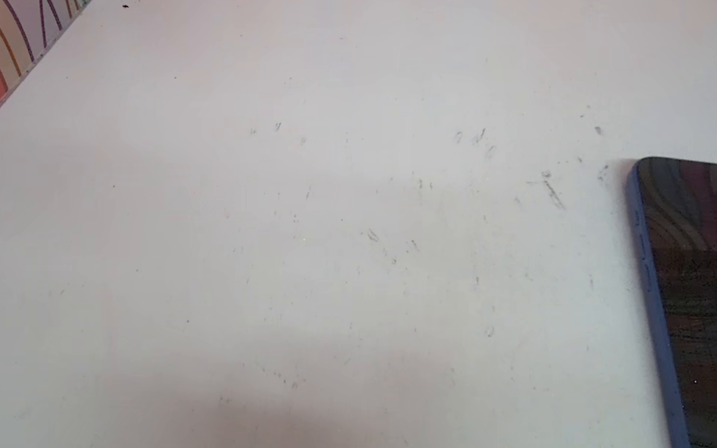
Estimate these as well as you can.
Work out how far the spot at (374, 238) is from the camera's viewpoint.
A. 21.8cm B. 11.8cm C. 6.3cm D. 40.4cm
A.
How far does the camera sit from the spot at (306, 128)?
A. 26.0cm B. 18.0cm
A.
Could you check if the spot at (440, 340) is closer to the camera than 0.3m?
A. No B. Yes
B.
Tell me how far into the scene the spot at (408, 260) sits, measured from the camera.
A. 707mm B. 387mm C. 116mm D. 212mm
D.
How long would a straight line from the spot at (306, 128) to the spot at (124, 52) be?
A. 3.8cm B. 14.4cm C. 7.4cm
B.
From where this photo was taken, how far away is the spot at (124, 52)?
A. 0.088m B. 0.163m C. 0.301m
C.
